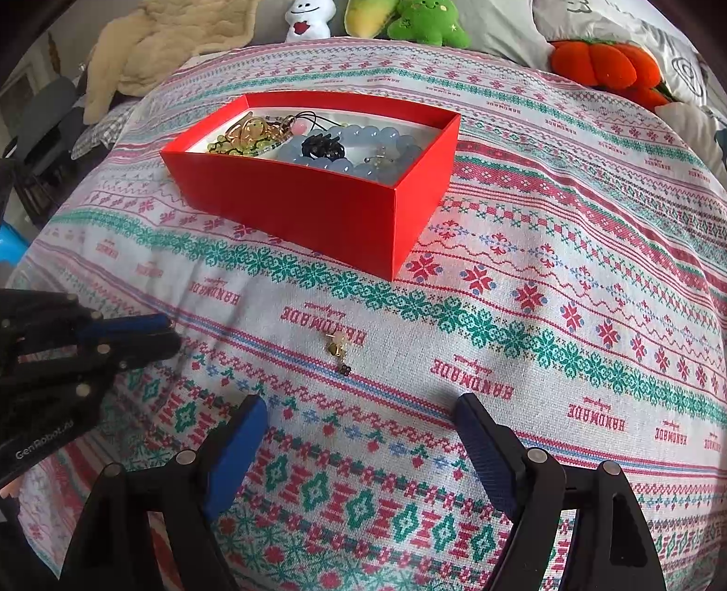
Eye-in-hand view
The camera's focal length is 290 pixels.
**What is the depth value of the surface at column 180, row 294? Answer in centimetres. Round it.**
roughly 15 centimetres

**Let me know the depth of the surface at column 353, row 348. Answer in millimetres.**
roughly 122 millimetres

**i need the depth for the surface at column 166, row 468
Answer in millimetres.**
roughly 56 millimetres

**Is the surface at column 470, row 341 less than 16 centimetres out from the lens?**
yes

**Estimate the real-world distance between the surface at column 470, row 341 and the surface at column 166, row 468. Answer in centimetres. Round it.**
roughly 12 centimetres

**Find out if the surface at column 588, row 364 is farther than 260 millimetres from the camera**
no

